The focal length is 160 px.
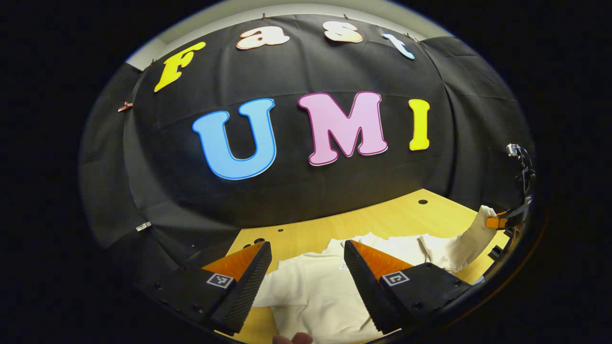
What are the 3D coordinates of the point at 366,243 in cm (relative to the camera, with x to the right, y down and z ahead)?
(21.8, 26.9, 46.0)

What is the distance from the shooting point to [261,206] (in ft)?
2.117

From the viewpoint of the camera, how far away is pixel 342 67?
0.465 metres

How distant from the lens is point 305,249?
51.8 cm

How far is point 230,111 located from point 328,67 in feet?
1.420

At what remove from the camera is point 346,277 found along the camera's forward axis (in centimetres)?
32.1

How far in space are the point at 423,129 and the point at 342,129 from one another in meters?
0.480

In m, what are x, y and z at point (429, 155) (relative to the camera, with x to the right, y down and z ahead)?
(0.691, -0.128, 0.640)

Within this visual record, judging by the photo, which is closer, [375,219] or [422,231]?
[422,231]

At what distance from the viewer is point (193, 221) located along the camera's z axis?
0.587 m

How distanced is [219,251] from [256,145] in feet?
2.015

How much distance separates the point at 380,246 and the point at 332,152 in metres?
0.435

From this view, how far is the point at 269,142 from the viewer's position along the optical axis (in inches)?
21.25

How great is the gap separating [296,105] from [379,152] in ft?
1.326

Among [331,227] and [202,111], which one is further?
[331,227]

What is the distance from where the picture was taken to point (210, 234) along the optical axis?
2.064ft

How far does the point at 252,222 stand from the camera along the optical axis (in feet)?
2.224

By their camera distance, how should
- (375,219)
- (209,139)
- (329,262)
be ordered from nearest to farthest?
(329,262) → (209,139) → (375,219)

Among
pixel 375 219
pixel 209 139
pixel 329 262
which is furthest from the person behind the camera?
pixel 375 219

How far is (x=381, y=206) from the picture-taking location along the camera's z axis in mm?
703

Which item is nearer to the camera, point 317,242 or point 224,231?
point 317,242

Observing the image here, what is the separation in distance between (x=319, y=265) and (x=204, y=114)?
0.736m

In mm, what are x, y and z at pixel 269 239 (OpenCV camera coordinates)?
(-157, 317, 609)
